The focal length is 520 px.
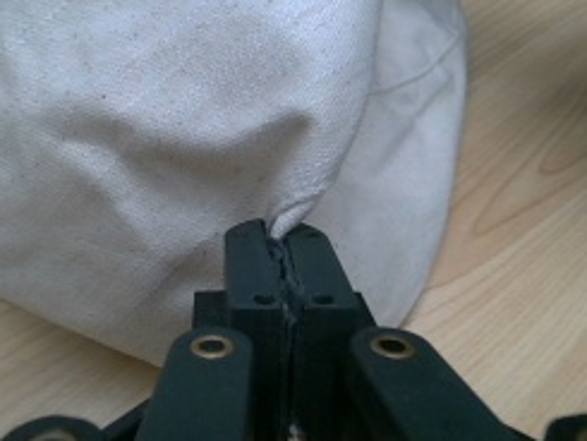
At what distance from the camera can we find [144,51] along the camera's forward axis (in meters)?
0.100

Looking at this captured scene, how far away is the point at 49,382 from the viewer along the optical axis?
143mm

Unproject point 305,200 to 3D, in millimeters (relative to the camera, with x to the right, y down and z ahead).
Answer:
(2, -4, 102)

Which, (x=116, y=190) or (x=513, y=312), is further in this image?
(x=513, y=312)

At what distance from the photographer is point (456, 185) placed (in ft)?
0.708

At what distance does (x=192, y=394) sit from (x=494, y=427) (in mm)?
34

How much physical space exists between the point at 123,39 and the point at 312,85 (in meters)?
0.038

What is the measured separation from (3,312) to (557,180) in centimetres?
21.4

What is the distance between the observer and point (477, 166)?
22.4cm

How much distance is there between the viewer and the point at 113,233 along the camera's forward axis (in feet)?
0.364

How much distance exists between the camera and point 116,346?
5.04 inches

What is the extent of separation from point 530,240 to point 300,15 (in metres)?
0.139

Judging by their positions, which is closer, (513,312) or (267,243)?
(267,243)

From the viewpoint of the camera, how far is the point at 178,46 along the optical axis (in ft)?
0.328

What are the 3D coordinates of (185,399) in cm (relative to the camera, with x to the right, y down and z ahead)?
(-1.3, 2.1, 6.0)

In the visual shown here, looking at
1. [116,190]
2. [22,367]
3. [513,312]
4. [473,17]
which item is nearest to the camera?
[116,190]

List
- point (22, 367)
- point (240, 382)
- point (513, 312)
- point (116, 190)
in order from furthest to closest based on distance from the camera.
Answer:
point (513, 312), point (22, 367), point (116, 190), point (240, 382)

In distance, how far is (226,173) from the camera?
4.07 inches

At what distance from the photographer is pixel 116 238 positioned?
10.9 centimetres

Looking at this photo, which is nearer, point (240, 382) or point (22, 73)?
point (240, 382)

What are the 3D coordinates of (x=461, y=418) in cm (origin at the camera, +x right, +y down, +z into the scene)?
(1.8, 2.2, 6.0)

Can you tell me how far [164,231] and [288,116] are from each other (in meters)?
0.034
